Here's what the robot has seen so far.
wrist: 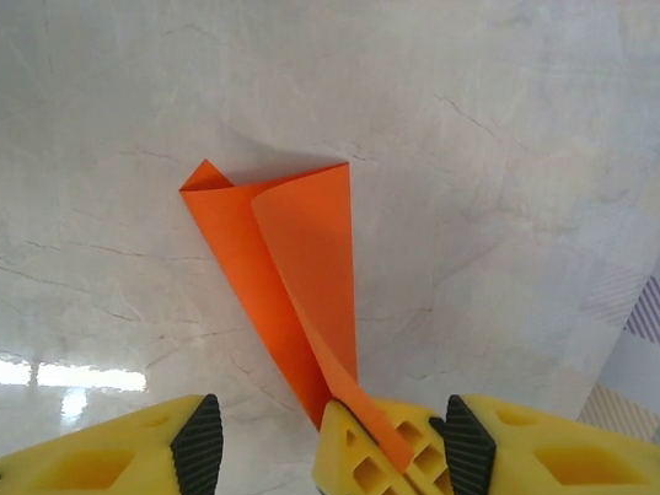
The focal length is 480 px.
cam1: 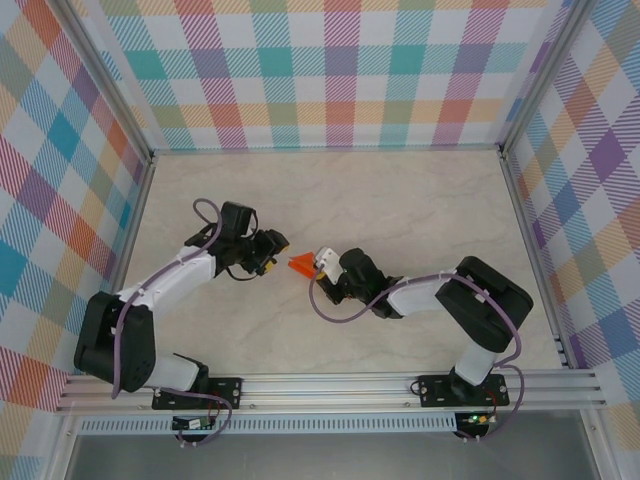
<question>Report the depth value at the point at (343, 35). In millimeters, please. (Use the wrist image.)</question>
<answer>186mm.</answer>
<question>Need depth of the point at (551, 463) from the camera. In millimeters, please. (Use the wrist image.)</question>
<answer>73mm.</answer>
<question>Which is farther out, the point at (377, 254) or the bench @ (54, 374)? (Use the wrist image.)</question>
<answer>The point at (377, 254).</answer>
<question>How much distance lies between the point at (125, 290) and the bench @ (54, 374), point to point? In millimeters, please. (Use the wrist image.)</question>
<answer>35mm.</answer>
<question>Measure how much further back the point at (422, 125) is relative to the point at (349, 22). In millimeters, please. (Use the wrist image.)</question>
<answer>49mm.</answer>
